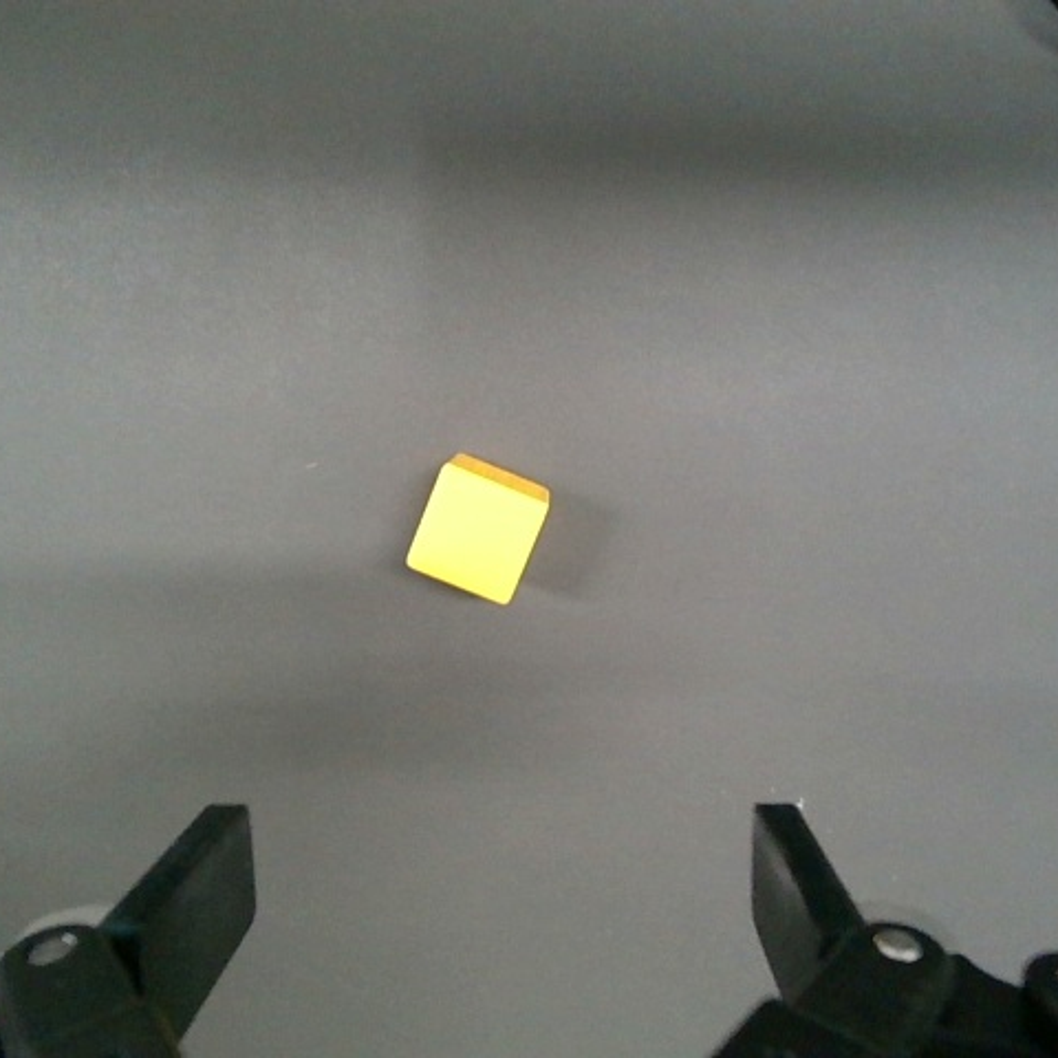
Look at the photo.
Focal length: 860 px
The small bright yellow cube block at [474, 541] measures 5.0 centimeters across.
